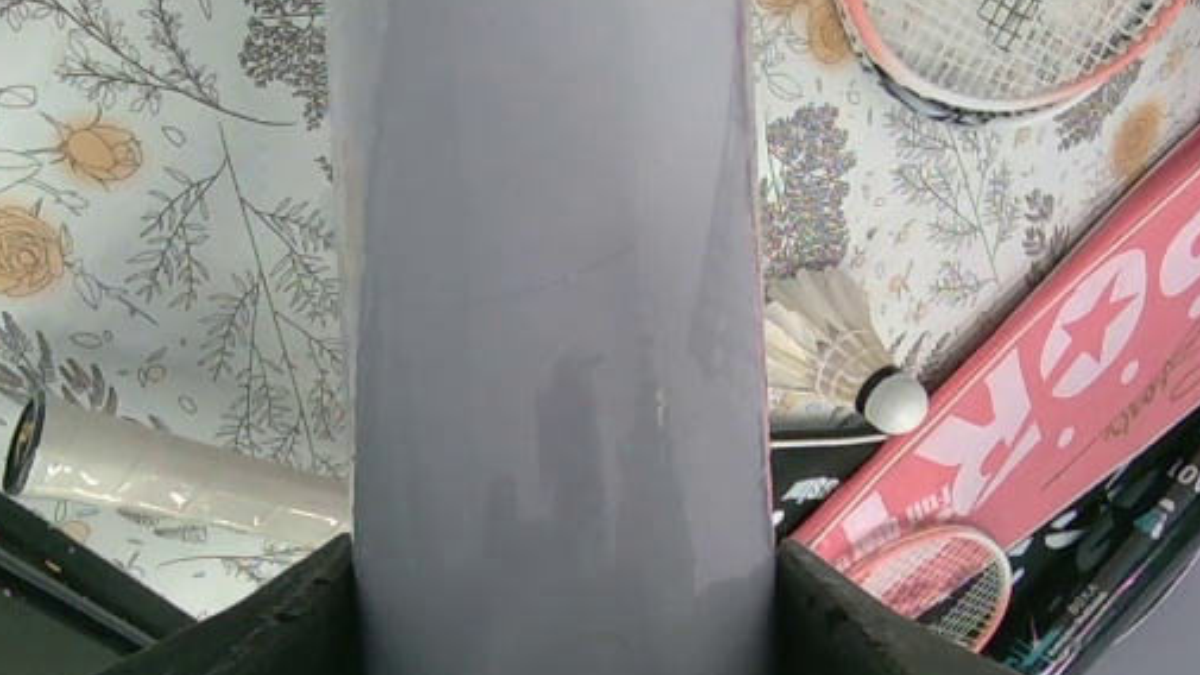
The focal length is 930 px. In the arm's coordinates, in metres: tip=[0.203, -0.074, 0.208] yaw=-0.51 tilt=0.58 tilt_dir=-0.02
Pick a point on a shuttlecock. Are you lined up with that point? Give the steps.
Shuttlecock: at (828, 352)
Going straight down, the gripper lands at: (569, 554)
Gap right in the image ≈ 0.225 m
Gap up in the image ≈ -0.105 m (measured parallel to the ground, though from here the point appears above the landing spot)
Image right, in the arm's axes = (cos(yaw), sin(yaw)) = (cos(-0.51), sin(-0.51)) = (0.873, -0.488)
Image up, in the arm's axes = (-sin(yaw), cos(yaw)) = (0.488, 0.873)
Move = gap right × image right + gap up × image up = 0.225 × (0.873, -0.488) + (-0.105) × (0.488, 0.873) = (0.145, -0.201) m
New position = tip + move = (0.203, -0.074) + (0.145, -0.201) = (0.348, -0.275) m
Length of the move = √(0.145² + (-0.201)²) = 0.248 m
Lined up (within 0.02 m)? 0.248 ≥ 0.02, so no
